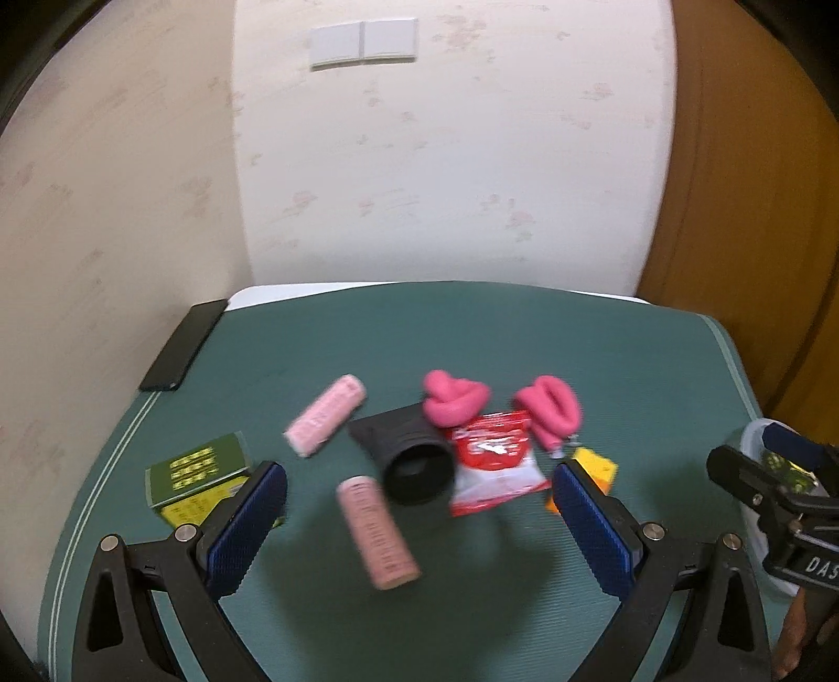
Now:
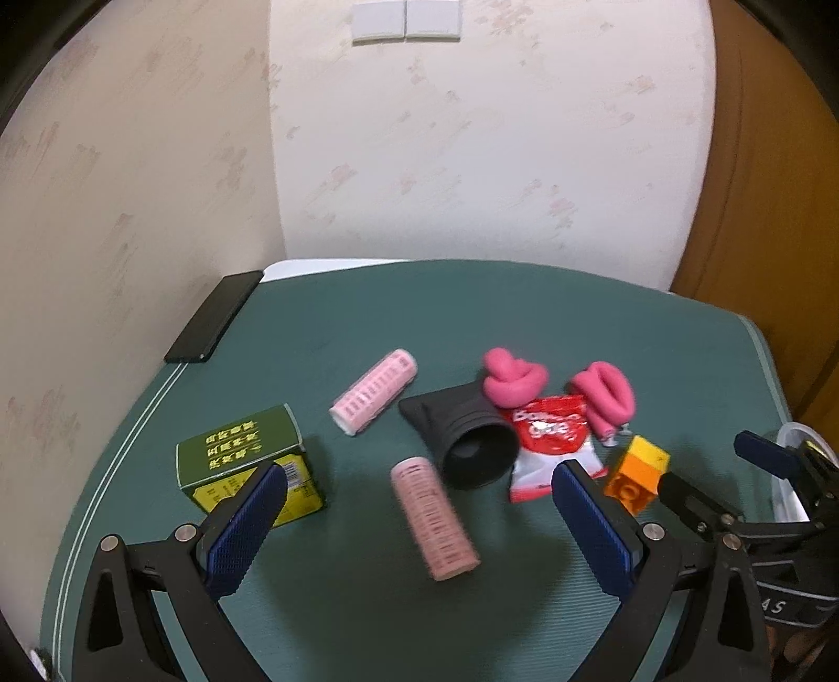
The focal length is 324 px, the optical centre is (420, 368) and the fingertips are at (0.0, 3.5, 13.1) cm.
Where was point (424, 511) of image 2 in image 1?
[365, 525]
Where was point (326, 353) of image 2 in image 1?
[283, 380]
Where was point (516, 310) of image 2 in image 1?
[464, 330]
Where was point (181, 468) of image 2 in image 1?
[151, 489]
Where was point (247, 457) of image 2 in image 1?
[207, 478]
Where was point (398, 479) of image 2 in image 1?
[342, 497]
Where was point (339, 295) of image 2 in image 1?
[296, 323]
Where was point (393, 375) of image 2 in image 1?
[341, 400]
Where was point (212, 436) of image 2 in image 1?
[175, 461]
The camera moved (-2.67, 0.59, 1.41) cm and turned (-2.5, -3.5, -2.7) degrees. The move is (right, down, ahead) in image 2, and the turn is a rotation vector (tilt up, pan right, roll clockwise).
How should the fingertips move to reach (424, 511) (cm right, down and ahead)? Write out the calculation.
Same point in image 1: (365, 525)
Lens distortion: too large to triangulate
Estimated depth: about 15.5 cm
Right of the camera: about 0.2 cm
Down from the camera: about 7.3 cm
Offset = (right, down, depth) - fingertips = (0.2, 7.3, 15.5) - (0.0, 3.5, 13.1) = (0.2, 3.8, 2.4) cm
Between the fingers? no
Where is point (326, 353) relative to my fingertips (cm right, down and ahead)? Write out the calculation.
Same point in image 1: (283, 380)
Lens distortion: too large to triangulate
Estimated depth: about 27.5 cm
Right of the camera: about -8.2 cm
Down from the camera: about -1.3 cm
Offset = (right, down, depth) - fingertips = (-8.2, -1.3, 27.5) - (0.0, 3.5, 13.1) = (-8.2, -4.8, 14.4) cm
Between the fingers? no
